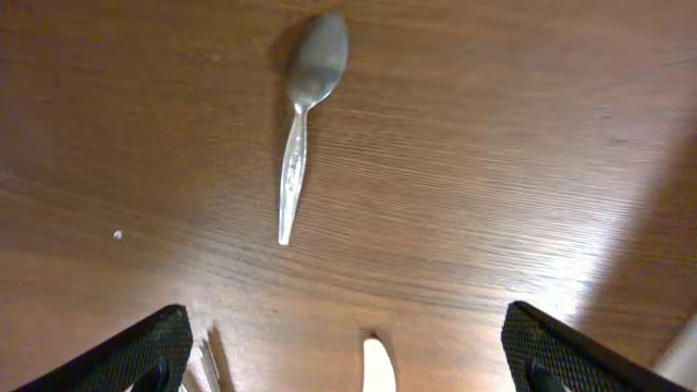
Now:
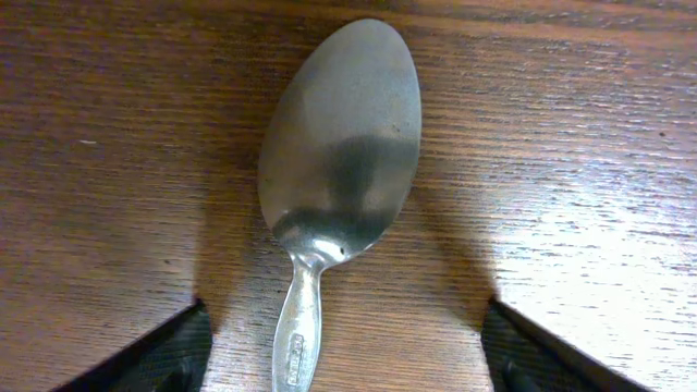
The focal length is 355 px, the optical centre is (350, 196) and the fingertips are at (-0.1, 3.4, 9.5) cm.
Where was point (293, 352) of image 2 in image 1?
[291, 167]
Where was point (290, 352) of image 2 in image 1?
[290, 167]
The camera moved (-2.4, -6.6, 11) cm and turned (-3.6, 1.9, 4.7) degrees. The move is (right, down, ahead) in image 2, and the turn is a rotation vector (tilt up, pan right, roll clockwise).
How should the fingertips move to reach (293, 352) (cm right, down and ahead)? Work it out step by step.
Same point in image 1: (291, 167)
Lens distortion: small
With the camera's turn undone = (291, 167) rotated by (3.6, -1.9, -4.7) degrees = (275, 150)
Disparity in y = 150 − 352 = -202 px
Pixels from centre = 150 − 196 = -46 px
Depth = (focal length × move down − pixels from centre × move ahead) / disparity = (355 × (-6.6) − (-46) × 11) / (-202) = (-2343 − (-506)) / (-202) = -1837 / (-202) = 9.1 cm
Right of the camera = (x − centre x) × depth / focal length = (293 − 350) × 9.1 / 355 = -1.5 cm
Down from the camera = (y − centre y) × depth / focal length = (352 − 196) × 9.1 / 355 = 4.0 cm
Offset = (right, down, depth) − fingertips = (-1.5, 4.0, 9.1) − (-0.1, 3.4, 9.5) = (-1.4, 0.6, -0.4) cm
Between the fingers? yes
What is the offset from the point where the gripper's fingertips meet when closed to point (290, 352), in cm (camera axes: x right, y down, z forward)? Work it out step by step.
Same point in image 1: (290, 167)
Lens distortion: small
With the camera's turn undone = (290, 167) rotated by (3.6, -1.9, -4.7) degrees = (274, 150)
Disparity in y = 150 − 352 = -202 px
Pixels from centre = 150 − 196 = -46 px
Depth = (focal length × move down − pixels from centre × move ahead) / disparity = (355 × (-6.6) − (-46) × 11) / (-202) = (-2343 − (-506)) / (-202) = -1837 / (-202) = 9.1 cm
Right of the camera = (x − centre x) × depth / focal length = (290 − 350) × 9.1 / 355 = -1.5 cm
Down from the camera = (y − centre y) × depth / focal length = (352 − 196) × 9.1 / 355 = 4.0 cm
Offset = (right, down, depth) − fingertips = (-1.5, 4.0, 9.1) − (-0.1, 3.4, 9.5) = (-1.4, 0.6, -0.4) cm
Between the fingers? yes
